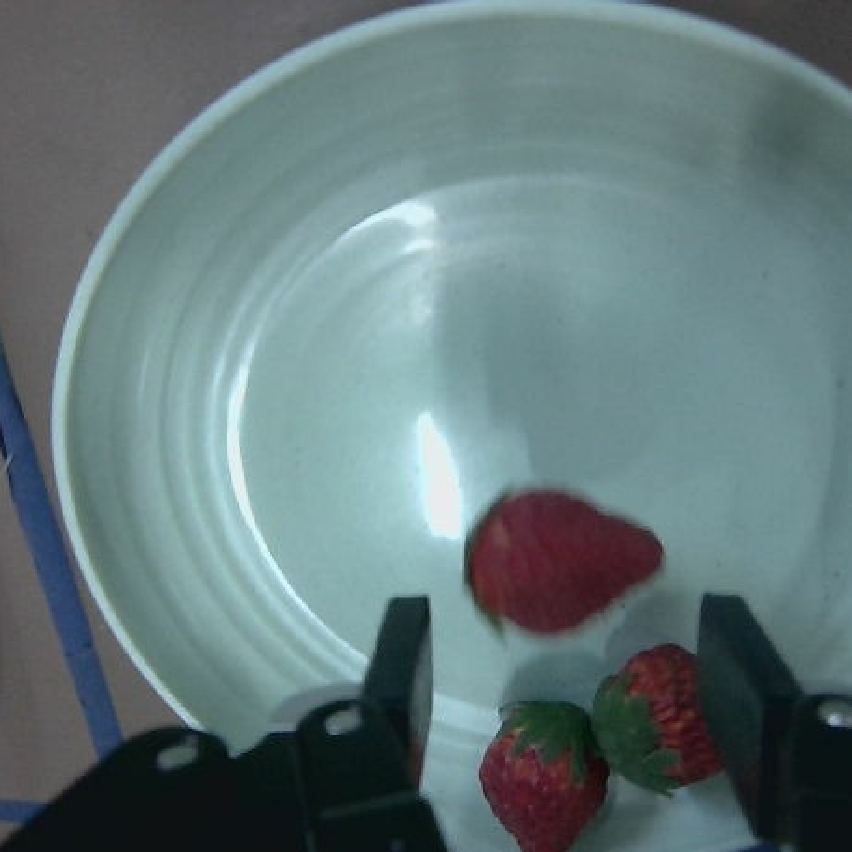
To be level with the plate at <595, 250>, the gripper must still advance 3.0 cm.
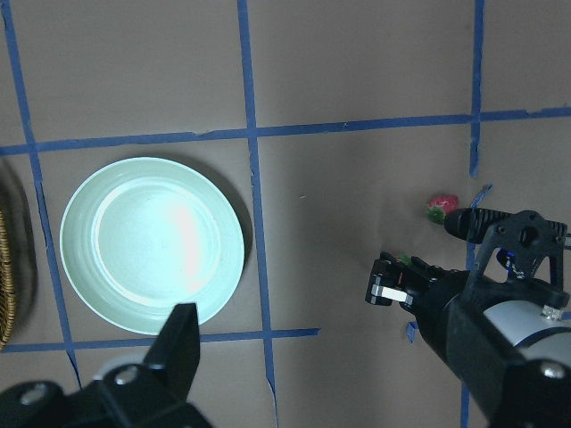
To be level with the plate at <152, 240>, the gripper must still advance 29.9 cm.
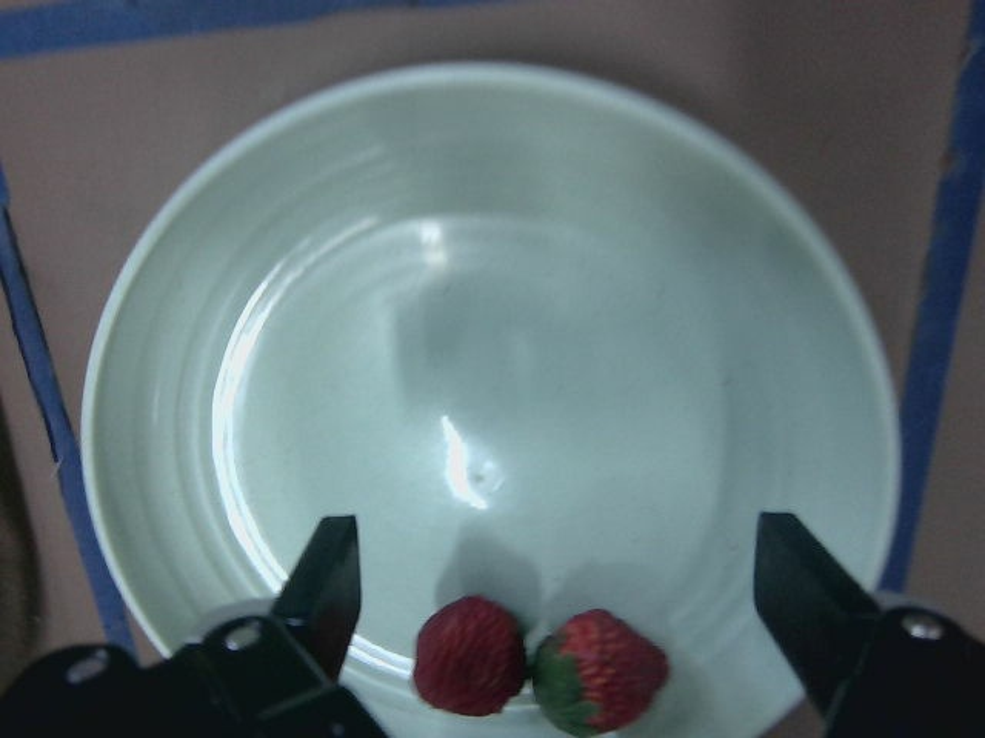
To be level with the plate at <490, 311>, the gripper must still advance 2.9 cm.
